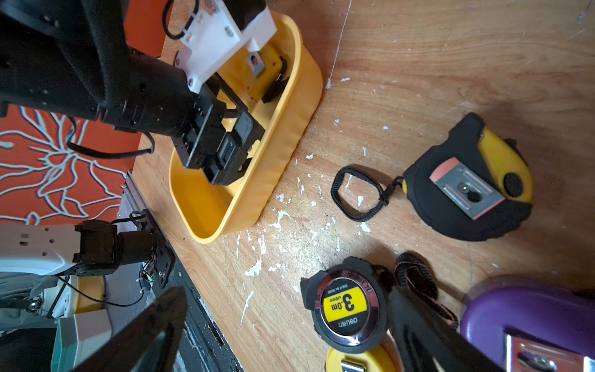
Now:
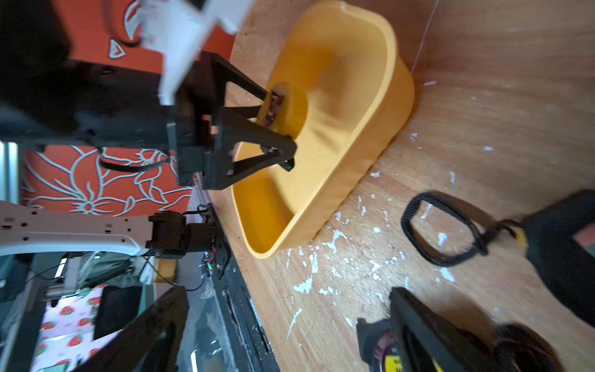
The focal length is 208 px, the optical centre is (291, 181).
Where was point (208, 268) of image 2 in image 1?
[148, 280]
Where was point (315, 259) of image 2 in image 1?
[263, 241]
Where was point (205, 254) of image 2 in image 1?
[143, 264]
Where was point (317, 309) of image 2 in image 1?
[267, 287]
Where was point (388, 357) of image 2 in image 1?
[325, 299]
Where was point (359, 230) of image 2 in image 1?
[299, 207]
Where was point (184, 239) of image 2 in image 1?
[116, 251]
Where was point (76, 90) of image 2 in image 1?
moved
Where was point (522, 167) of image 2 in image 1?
[405, 139]
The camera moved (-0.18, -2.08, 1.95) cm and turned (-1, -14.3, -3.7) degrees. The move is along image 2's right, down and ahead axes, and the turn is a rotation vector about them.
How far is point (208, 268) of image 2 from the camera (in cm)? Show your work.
Match in image 1: (148, 280)
Lens distortion: small, but non-square pixels can throw off triangulation
Depth by eye ~ 51.7 cm
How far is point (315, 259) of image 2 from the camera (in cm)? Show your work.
Match in image 1: (263, 241)
Lens distortion: small
With the camera's turn undone = (263, 241) rotated by (1, 14.3, 3.7) degrees = (311, 237)
Disparity in y = 237 - 259 = -22 px
Pixels from centre = 237 - 181 = 56 px
Depth = (focal length * move down - pixels from centre * move ahead) / disparity = (208 * (-2.08) - 56 * 1.95) / (-22) = (-432.64 - 109.2) / (-22) = -541.84 / (-22) = 24.6 cm
